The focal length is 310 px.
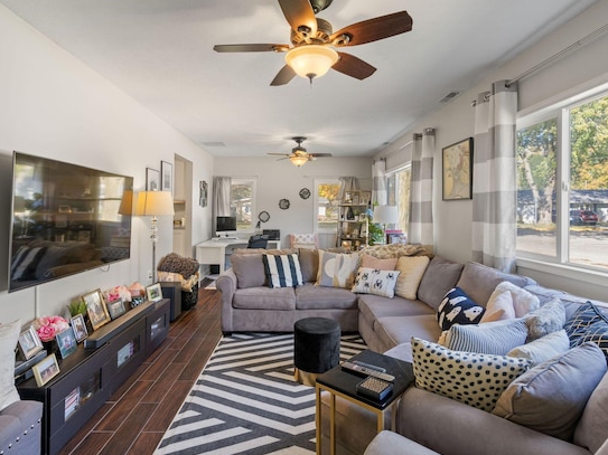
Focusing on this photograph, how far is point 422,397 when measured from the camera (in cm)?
115

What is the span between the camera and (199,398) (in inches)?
85.4

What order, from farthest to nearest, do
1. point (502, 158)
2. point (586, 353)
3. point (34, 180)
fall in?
1. point (502, 158)
2. point (34, 180)
3. point (586, 353)

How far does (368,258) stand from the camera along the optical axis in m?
3.56

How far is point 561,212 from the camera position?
2206mm

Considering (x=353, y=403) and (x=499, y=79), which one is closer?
(x=353, y=403)

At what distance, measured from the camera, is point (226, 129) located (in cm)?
454

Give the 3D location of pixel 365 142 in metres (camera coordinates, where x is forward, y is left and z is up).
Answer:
(5.49, -1.08, 1.50)

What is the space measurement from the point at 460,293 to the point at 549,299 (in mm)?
573

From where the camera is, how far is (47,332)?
1883 millimetres

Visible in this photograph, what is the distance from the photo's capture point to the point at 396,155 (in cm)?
536

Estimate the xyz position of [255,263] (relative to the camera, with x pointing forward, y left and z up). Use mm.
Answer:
(3648, 576, -426)

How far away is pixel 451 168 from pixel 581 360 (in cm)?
272

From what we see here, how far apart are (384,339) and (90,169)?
2.66m

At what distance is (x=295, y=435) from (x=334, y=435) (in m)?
0.66

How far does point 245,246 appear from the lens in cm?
688

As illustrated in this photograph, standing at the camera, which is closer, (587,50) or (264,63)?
(587,50)

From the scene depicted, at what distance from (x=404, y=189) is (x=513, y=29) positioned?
3.34 meters

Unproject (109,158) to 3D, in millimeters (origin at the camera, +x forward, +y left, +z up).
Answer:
(2990, 1912, 679)

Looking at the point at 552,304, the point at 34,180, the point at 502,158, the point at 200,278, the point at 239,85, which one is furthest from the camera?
the point at 200,278

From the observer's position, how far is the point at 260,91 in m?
3.15

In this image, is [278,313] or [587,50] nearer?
[587,50]

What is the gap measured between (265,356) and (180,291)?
1.59 meters
